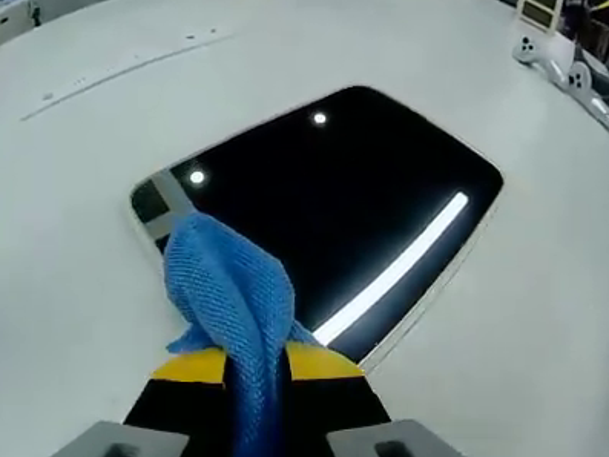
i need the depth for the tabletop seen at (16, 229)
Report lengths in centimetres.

About 15.5 centimetres.

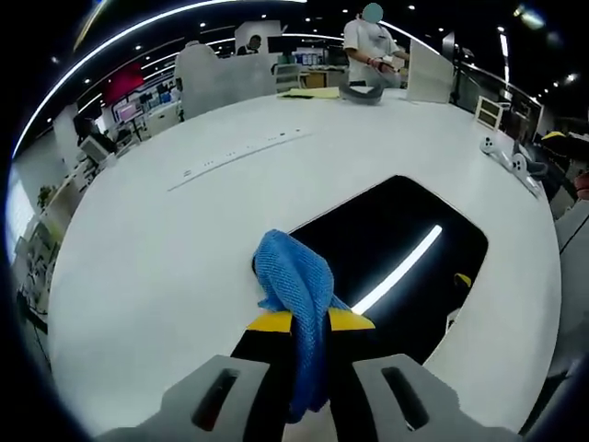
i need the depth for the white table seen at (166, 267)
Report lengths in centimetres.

About 16.2 centimetres.

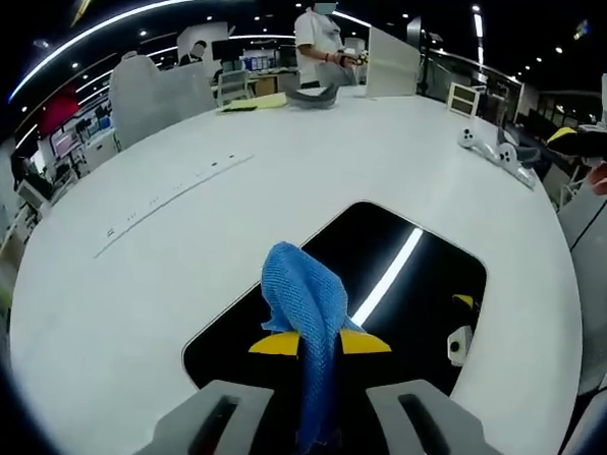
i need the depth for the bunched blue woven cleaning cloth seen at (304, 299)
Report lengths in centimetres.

About 11.3 centimetres.

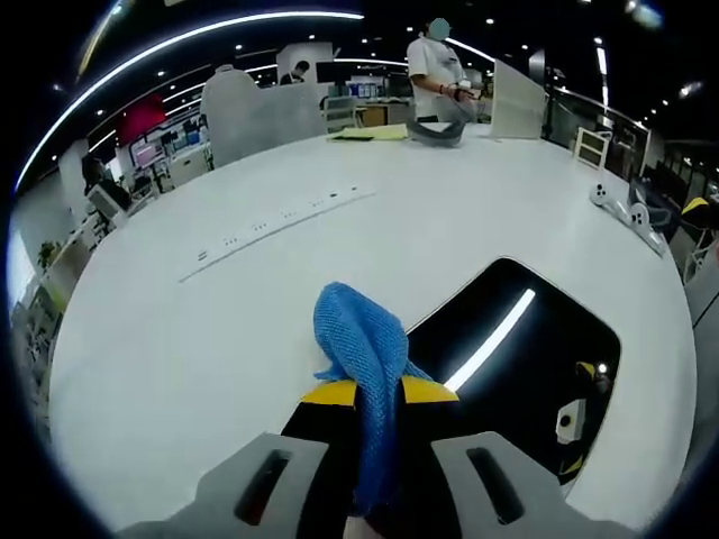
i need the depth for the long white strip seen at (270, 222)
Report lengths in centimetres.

About 28.1 centimetres.

